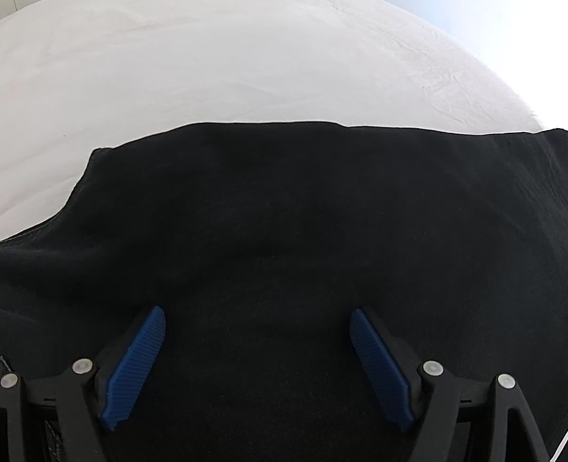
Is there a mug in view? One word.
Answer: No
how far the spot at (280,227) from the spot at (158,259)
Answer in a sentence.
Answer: From the spot at (280,227) to the spot at (158,259) it is 6.6 centimetres.
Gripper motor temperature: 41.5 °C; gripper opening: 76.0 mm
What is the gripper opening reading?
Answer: 76.0 mm
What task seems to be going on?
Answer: The gripper seems to be handling a piece of dark fabric on a white surface.
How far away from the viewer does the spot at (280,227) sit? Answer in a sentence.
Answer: The image puts the spot at (280,227) at a depth of 15.5 centimetres.
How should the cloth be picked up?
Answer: Pinch a raised fold gently.
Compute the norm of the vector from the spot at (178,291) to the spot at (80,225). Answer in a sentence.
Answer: The distance separating the spot at (178,291) and the spot at (80,225) is roughly 7.2 centimetres.
